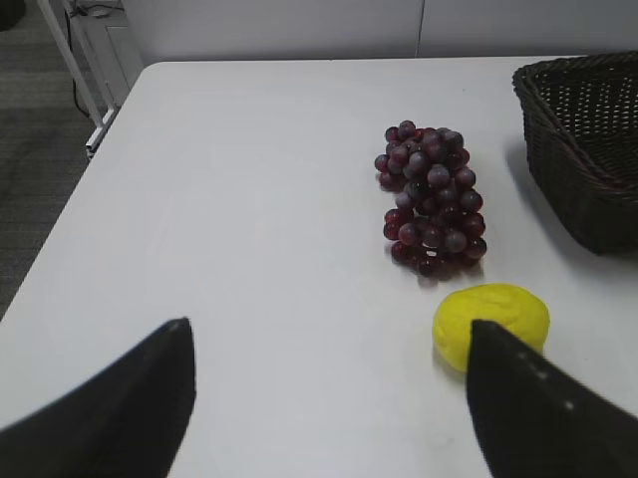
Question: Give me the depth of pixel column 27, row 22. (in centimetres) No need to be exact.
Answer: 247cm.

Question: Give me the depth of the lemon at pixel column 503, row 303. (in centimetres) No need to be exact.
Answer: 34cm.

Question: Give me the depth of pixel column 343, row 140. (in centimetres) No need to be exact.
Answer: 59cm.

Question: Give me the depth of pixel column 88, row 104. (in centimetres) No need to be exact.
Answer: 159cm.

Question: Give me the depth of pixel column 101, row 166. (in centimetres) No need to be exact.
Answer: 58cm.

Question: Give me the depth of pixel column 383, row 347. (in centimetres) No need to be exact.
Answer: 39cm.

